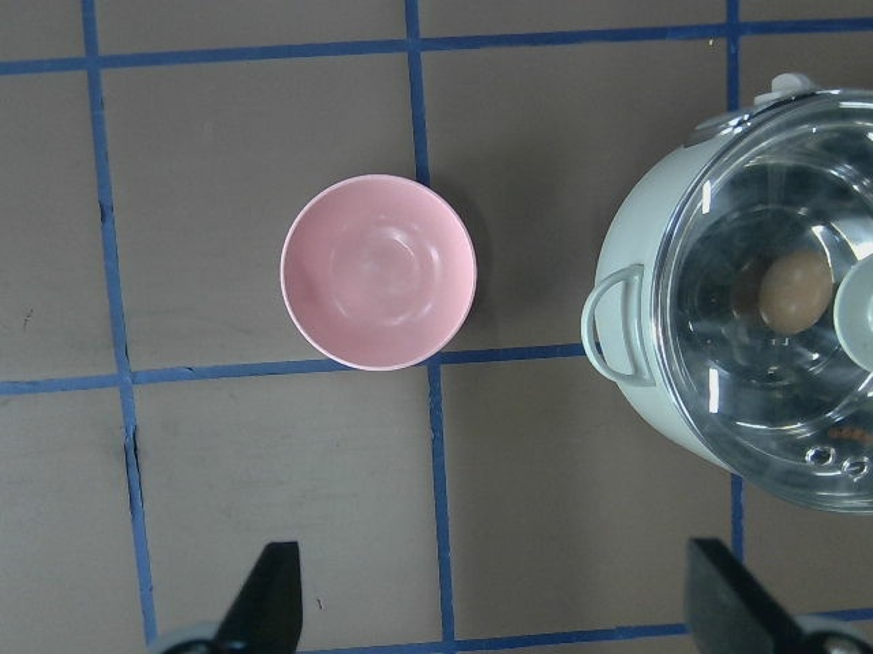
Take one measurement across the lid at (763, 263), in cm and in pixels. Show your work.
True size ≈ 22.0 cm
Endpoints: (763, 111), (763, 487)
Size in pixels = 487 − 111 = 376 px
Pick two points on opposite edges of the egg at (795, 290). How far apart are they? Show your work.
True size ≈ 5.6 cm
Endpoints: (795, 251), (795, 333)
Size in pixels = 333 − 251 = 82 px
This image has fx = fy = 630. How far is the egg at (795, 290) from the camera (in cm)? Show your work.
Distance from the camera = focal length × true size / size in pixels = 630 × 5.6 / 82 = 43.0 cm
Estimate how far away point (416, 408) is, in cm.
49.6
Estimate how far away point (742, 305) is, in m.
0.448
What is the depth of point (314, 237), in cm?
44.9
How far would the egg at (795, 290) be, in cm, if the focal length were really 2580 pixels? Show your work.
Distance from the camera = focal length × true size / size in pixels = 2580 × 5.6 / 82 = 176.2 cm
